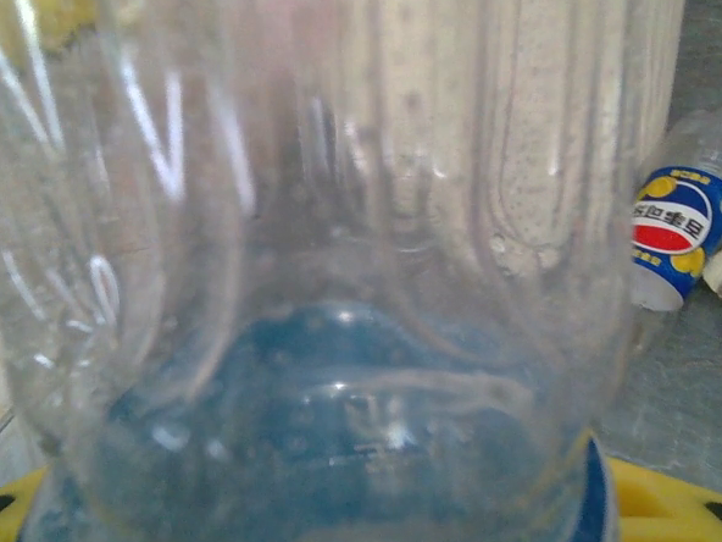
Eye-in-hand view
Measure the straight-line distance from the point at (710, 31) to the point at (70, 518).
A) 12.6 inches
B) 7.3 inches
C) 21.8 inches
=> C)
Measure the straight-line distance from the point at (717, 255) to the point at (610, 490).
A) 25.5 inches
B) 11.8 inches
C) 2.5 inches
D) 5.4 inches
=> B)
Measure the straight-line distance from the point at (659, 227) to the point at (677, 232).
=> 0.4 inches
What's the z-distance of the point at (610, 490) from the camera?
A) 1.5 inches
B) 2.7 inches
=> B)
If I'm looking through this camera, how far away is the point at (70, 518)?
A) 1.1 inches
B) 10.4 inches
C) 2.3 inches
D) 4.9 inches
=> C)
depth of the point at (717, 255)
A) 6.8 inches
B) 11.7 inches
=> B)
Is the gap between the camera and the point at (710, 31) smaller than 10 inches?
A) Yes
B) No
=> B)
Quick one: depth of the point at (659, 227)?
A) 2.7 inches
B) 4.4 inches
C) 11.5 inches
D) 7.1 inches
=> C)
